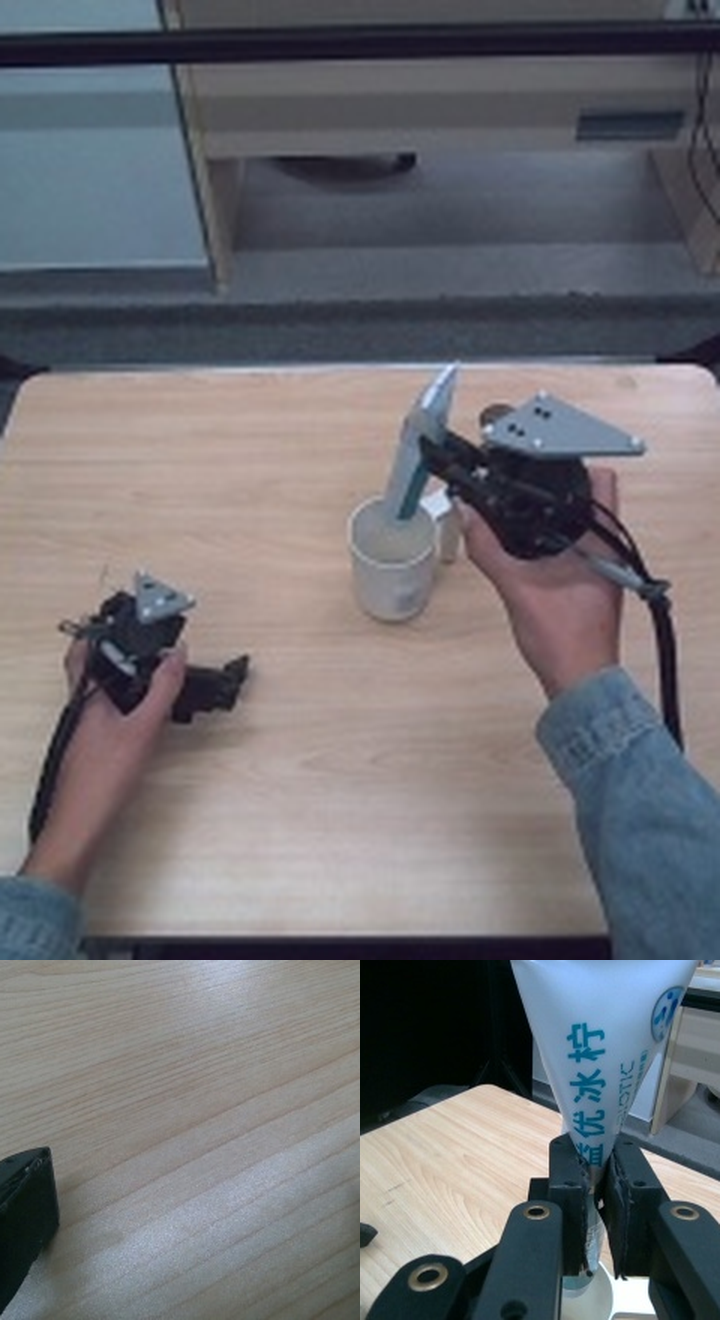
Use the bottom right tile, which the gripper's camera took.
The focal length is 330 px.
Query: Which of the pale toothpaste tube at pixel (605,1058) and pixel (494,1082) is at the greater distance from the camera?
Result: Pixel (494,1082) lies farther out.
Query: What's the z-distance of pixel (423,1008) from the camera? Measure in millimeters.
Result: Estimated at 1197 millimeters.
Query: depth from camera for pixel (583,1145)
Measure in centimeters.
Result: Roughly 8.5 centimeters.
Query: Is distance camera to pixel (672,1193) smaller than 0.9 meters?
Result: yes
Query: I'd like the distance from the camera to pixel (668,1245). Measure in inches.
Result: Roughly 2.5 inches.
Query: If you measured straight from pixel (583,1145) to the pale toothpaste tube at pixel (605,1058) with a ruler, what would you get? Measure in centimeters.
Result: The distance is about 2.7 centimeters.
